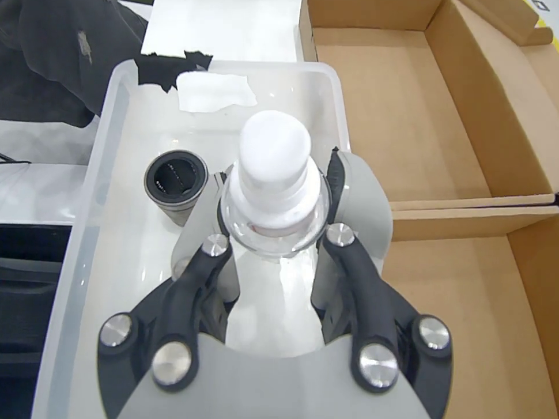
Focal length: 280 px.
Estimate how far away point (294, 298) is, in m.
0.26
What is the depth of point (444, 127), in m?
0.35
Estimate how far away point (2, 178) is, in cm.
51.2
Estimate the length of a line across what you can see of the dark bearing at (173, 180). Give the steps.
Actual span ≈ 5.2 cm
Edge pixels: (159, 207), (190, 152)
Span in the image = √((190 - 159)² + (207 - 152)²) = 63 px
